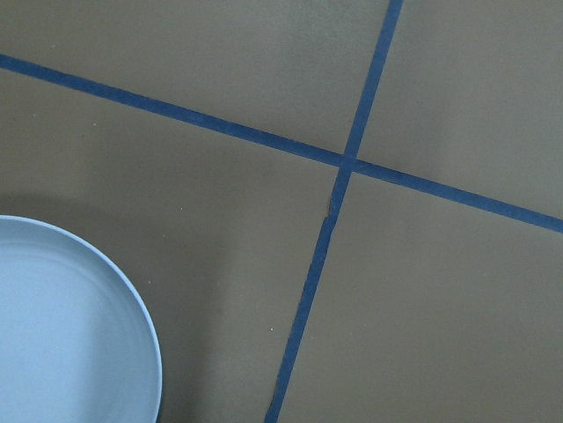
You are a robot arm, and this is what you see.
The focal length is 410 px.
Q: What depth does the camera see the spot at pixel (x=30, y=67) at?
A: 302 mm
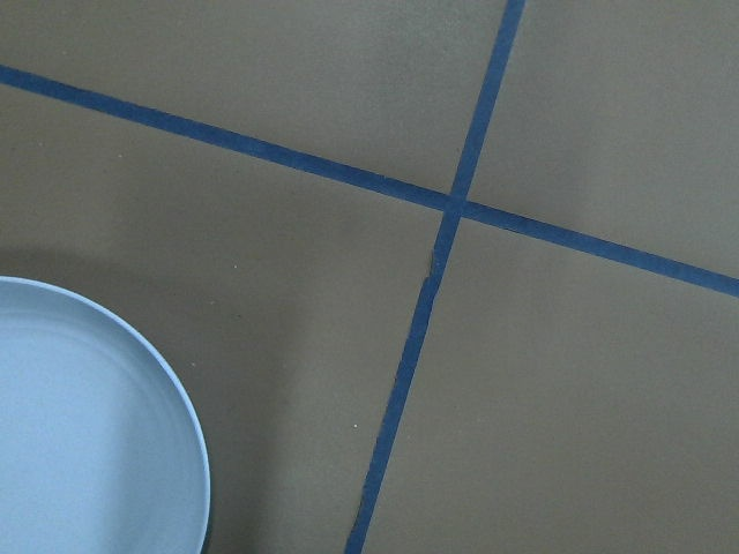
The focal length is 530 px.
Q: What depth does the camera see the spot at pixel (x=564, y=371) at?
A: 319 mm
